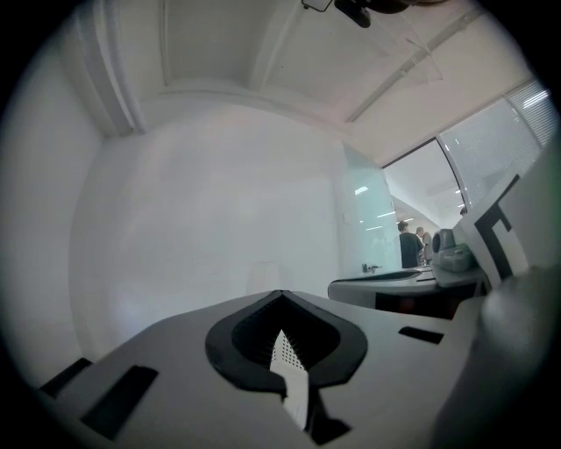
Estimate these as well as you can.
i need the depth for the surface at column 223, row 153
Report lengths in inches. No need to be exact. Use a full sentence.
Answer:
In this image, the depth of the surface at column 223, row 153 is roughly 35 inches.
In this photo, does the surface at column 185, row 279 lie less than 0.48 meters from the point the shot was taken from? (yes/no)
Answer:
No.
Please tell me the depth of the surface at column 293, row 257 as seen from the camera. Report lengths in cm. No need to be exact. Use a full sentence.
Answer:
The camera is separated from the surface at column 293, row 257 by 90 centimeters.
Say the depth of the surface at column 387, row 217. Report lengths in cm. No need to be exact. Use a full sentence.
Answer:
The surface at column 387, row 217 has a depth from the camera of 135 centimeters.
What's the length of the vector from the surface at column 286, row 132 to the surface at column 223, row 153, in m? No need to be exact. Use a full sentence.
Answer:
Taking depth into account, the surface at column 286, row 132 and the surface at column 223, row 153 are 0.66 meters apart.
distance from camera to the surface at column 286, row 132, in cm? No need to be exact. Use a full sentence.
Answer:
The depth of the surface at column 286, row 132 is 114 centimeters.
